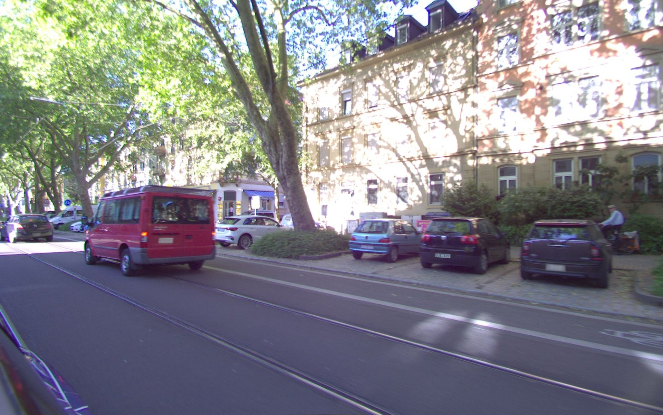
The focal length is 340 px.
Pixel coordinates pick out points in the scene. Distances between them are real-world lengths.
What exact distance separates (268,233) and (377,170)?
12.5 meters

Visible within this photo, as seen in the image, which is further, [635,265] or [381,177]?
[381,177]

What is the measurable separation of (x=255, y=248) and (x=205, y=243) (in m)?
5.04

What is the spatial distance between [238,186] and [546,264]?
113 ft

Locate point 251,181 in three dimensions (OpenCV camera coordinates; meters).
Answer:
(-8.62, -2.77, 39.73)

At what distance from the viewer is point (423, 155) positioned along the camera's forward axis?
72.4 ft

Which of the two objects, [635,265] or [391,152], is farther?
[391,152]

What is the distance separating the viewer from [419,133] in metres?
22.3

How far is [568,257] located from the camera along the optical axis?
288 inches

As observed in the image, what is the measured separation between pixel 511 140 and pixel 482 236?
12.4 meters

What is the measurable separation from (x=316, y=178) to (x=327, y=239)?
15.7 metres

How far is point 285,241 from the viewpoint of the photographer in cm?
1241

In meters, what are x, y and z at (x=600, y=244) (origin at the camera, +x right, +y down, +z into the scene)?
(5.69, 0.77, 7.16)

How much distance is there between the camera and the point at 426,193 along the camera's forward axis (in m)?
21.8

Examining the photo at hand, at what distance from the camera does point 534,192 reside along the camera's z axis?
49.9ft

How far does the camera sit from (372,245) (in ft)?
35.6

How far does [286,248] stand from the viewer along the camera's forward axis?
39.8ft

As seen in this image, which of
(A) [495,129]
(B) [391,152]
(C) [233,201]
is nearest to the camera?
(A) [495,129]

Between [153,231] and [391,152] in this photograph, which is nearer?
[153,231]

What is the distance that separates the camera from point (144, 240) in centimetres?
743

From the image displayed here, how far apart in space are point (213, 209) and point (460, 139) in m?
16.6

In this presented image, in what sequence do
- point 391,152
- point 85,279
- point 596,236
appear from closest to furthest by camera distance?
1. point 596,236
2. point 85,279
3. point 391,152

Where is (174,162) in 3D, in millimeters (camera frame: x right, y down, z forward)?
(-20056, -5674, 45637)
